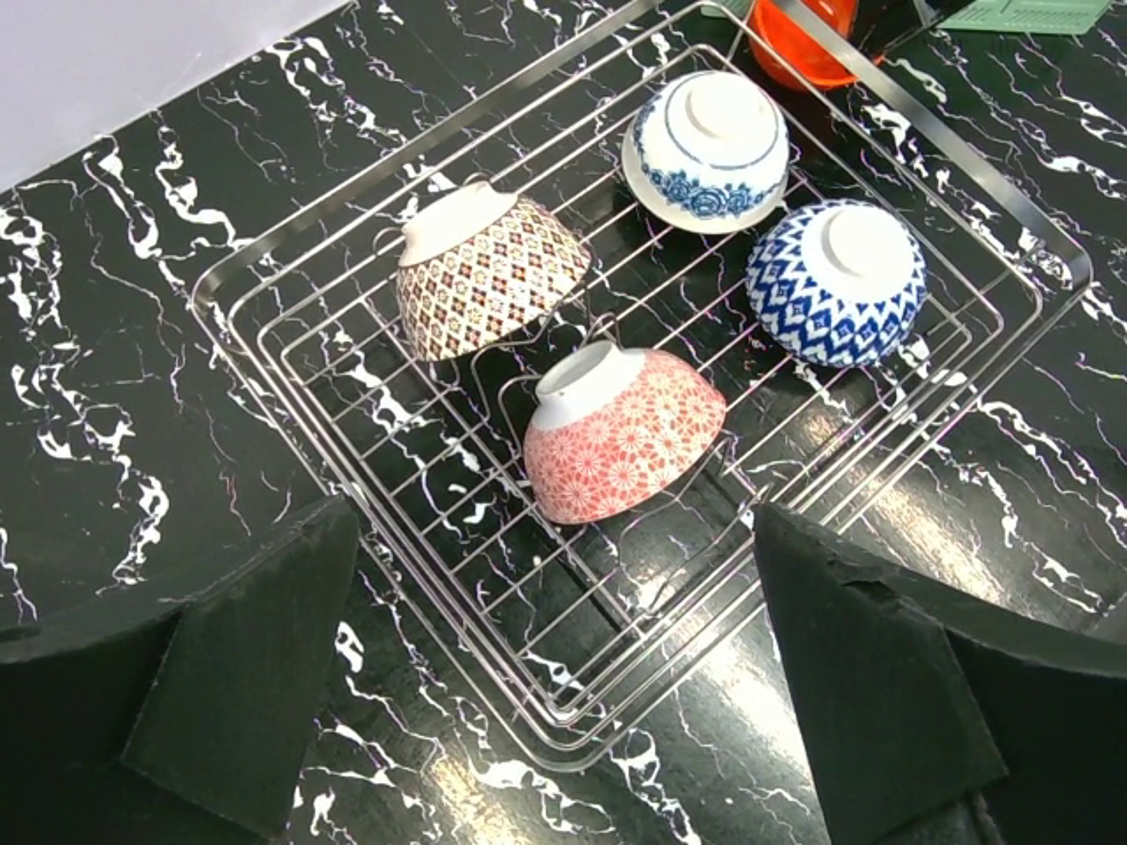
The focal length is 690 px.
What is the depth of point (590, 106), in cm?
53.0
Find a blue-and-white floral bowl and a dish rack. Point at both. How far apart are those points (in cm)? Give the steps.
Blue-and-white floral bowl: at (707, 148), depth ≈ 43.2 cm
Dish rack: at (573, 625), depth ≈ 41.6 cm
Difference in the image plane ≈ 30.8 cm
Depth difference = 43.2 − 41.6 = 1.6 cm
Total distance = √(difference in the image plane² + depth difference²) = √(30.8² + 1.6²) = 30.8 cm
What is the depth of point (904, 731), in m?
0.087
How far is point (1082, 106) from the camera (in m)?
0.552
